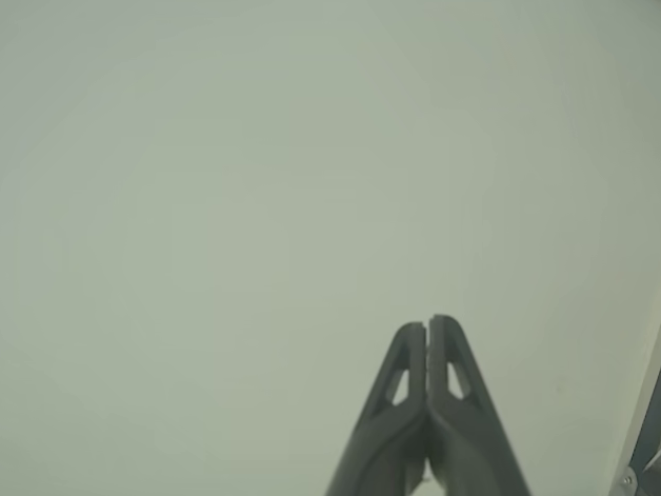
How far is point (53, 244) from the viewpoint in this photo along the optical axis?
2.336 ft

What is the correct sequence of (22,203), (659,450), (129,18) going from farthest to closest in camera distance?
(659,450) > (22,203) > (129,18)

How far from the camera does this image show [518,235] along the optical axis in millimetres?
679

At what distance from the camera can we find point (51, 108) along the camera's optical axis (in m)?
0.640

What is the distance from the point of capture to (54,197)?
68.4 centimetres

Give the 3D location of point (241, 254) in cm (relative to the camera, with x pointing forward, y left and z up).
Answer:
(70.7, 11.3, -0.9)

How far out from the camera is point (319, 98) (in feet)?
2.029

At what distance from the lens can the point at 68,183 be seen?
2.220ft

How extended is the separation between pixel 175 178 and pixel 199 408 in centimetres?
36.1

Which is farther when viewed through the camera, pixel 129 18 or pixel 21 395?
pixel 21 395

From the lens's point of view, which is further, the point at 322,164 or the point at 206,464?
the point at 206,464

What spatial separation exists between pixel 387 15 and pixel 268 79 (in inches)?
5.83

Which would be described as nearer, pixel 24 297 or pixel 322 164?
pixel 322 164

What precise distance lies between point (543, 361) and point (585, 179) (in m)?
0.299

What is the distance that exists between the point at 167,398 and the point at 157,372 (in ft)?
0.166

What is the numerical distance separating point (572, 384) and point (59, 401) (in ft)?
2.585

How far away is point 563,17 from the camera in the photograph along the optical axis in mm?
563

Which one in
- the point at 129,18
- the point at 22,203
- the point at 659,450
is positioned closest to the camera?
the point at 129,18

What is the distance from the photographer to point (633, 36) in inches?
22.32

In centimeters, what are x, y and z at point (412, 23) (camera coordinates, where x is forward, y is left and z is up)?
(57.8, -8.9, 24.4)

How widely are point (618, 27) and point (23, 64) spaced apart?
65.3 cm

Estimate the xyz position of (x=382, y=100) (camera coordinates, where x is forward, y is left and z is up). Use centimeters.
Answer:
(61.5, -6.1, 17.0)

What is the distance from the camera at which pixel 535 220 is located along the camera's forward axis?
0.668 metres
